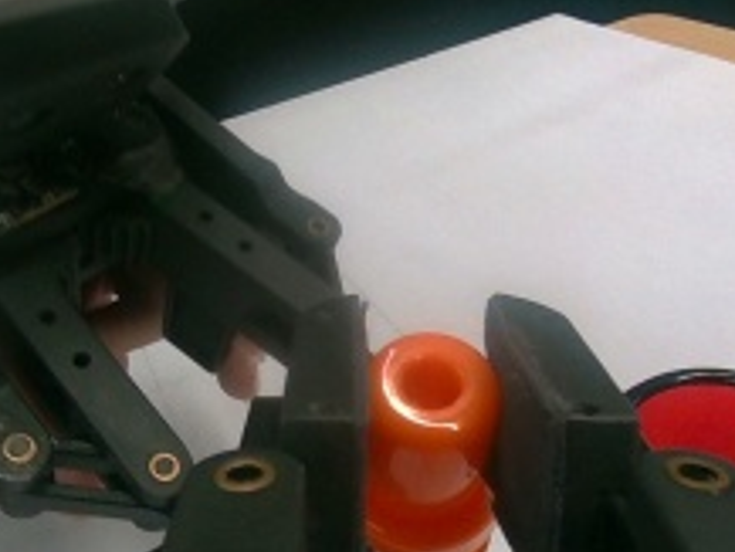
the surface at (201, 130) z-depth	15.6cm
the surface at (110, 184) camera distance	13.7cm
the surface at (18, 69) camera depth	10.2cm
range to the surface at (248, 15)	60.7cm
